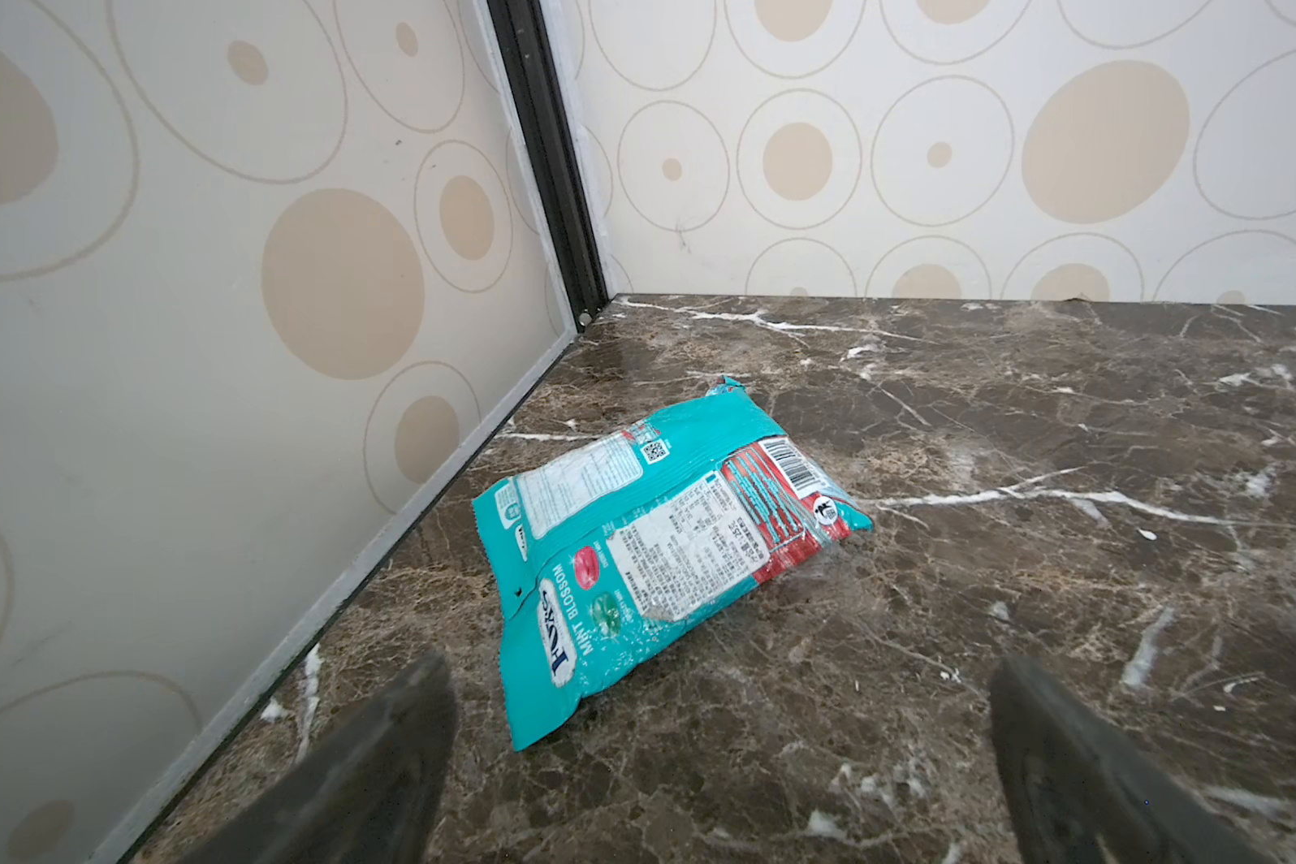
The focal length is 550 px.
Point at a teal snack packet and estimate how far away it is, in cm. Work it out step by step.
Location: (669, 529)
Edges: (504, 619), (788, 438)
Span in pixels = sqrt((788 - 504)^2 + (619 - 438)^2) = 337 px
True span ≈ 15.0 cm
Distance from the camera = focal length * true span / span in pixels = 550 * 15.0 / 337 = 24.5 cm
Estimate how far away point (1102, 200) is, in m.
0.417
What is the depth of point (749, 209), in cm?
48.9
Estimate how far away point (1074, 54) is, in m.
0.377
